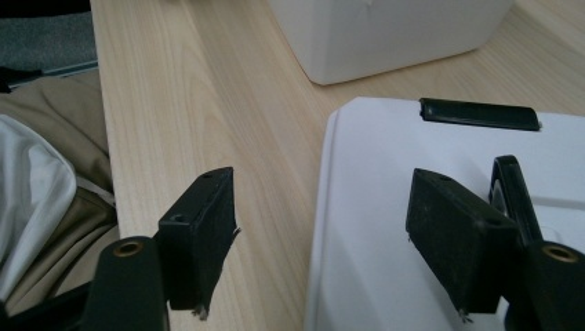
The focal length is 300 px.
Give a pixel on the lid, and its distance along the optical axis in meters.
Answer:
(385, 207), 0.150 meters

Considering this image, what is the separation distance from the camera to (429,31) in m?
0.208

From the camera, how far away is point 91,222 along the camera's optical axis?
284 millimetres

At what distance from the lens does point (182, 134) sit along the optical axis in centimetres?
20.8

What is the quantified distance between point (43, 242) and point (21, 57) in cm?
132.2

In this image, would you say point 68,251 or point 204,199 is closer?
point 204,199

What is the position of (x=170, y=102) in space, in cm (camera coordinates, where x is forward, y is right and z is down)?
(22.2, -9.0, -4.7)

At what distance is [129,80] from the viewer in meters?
0.234

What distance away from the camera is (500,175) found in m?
0.101

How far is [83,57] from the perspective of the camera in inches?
45.76

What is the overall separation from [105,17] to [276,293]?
0.289 meters

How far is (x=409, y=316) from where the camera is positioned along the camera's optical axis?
126 millimetres

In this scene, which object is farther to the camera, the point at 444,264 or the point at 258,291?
the point at 258,291

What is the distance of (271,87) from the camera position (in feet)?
0.756

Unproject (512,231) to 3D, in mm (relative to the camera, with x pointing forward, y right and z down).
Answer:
(65, 48, 14)

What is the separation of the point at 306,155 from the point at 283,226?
5.1 cm

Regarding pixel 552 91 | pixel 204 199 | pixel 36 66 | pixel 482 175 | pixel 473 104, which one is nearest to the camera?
pixel 204 199

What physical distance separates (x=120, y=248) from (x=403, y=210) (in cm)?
12.6
